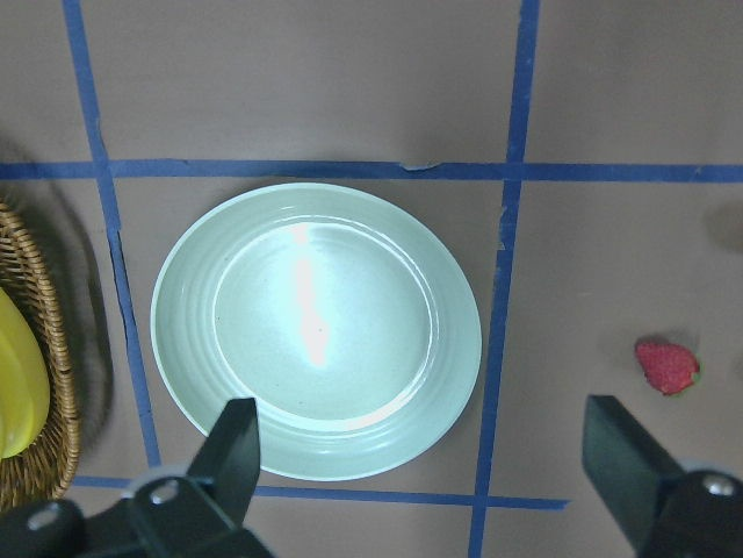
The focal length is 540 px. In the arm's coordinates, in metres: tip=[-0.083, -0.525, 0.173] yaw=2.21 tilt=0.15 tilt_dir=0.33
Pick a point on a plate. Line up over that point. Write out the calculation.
Plate: pixel (308, 299)
Where the gripper would land: (419, 250)
Error right in the image ≈ -0.068 m
Error up in the image ≈ -0.036 m
Image right, in the arm's axes = (cos(yaw), sin(yaw)) = (cos(2.21), sin(2.21)) = (-0.597, 0.803)
Image up, in the arm's axes = (-sin(yaw), cos(yaw)) = (-0.803, -0.597)
Move = error right × image right + error up × image up = -0.068 × (-0.597, 0.803) + (-0.036) × (-0.803, -0.597) = (0.070, -0.033) m
Goal = tip + move = (-0.083, -0.525) + (0.070, -0.033) = (-0.013, -0.558) m
Length of the move = √(0.070² + (-0.033)²) = 0.077 m
Already lined up (within 0.02 m)? 0.077 ≥ 0.02, so no
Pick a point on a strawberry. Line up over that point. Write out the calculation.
Strawberry: pixel (669, 365)
Where the gripper would land: (419, 250)
Error right in the image ≈ 0.147 m
Error up in the image ≈ -0.069 m
Image right, in the arm's axes = (cos(yaw), sin(yaw)) = (cos(2.21), sin(2.21)) = (-0.597, 0.803)
Image up, in the arm's axes = (-sin(yaw), cos(yaw)) = (-0.803, -0.597)
Move = error right × image right + error up × image up = 0.147 × (-0.597, 0.803) + (-0.069) × (-0.803, -0.597) = (-0.032, 0.159) m
Goal = tip + move = (-0.083, -0.525) + (-0.032, 0.159) = (-0.115, -0.366) m
Length of the move = √((-0.032)² + 0.159²) = 0.162 m
Already lined up (within 0.02 m)? 0.162 ≥ 0.02, so no
